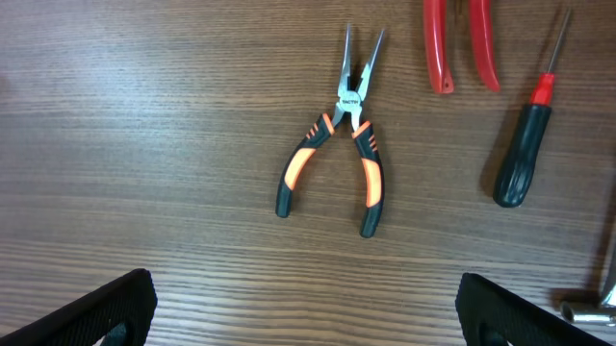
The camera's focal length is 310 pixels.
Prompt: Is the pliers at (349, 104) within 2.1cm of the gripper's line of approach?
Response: No.

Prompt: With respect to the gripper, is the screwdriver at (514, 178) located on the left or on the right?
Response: For the screwdriver at (514, 178), it's right.

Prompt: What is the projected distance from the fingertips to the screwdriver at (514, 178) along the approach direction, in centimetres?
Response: 12.8cm from the fingertips.

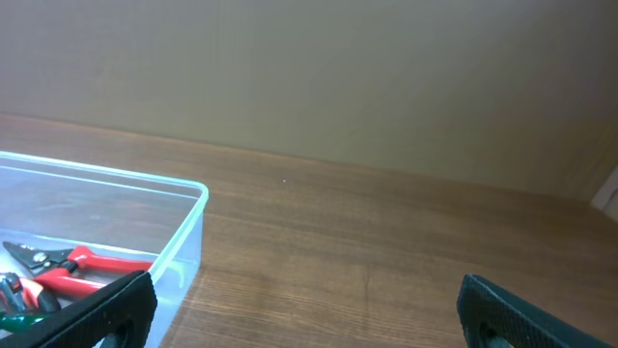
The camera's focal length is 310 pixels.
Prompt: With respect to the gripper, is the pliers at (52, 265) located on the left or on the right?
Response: For the pliers at (52, 265), it's left.

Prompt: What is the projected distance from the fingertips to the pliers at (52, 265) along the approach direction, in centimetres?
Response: 16.8cm from the fingertips.

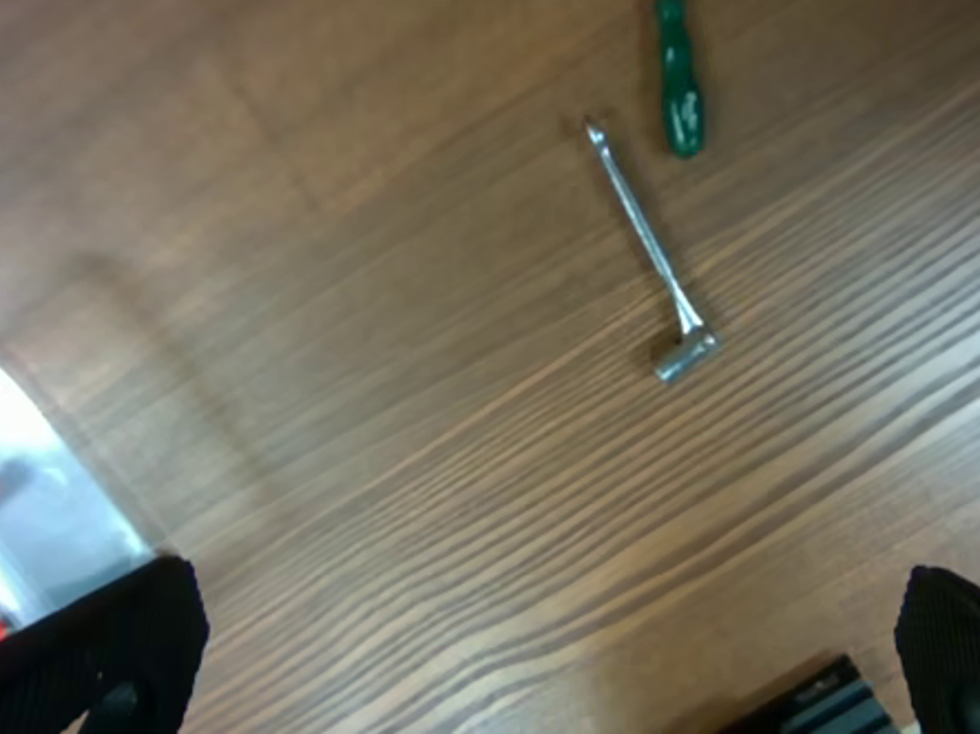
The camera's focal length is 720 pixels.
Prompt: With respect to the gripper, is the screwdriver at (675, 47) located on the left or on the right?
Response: For the screwdriver at (675, 47), it's right.

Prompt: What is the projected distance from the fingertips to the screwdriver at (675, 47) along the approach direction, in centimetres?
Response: 28.4cm from the fingertips.

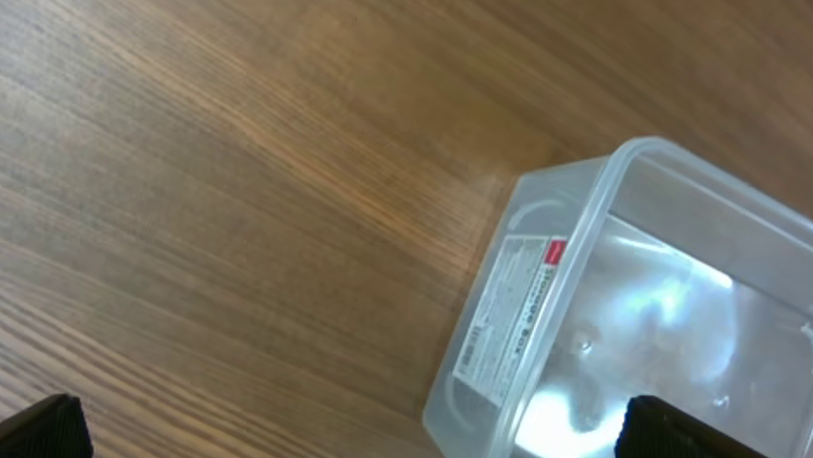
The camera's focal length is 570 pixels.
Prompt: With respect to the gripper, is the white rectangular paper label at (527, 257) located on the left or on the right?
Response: For the white rectangular paper label at (527, 257), it's right.

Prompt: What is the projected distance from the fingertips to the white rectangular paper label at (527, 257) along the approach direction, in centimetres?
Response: 17.3cm from the fingertips.

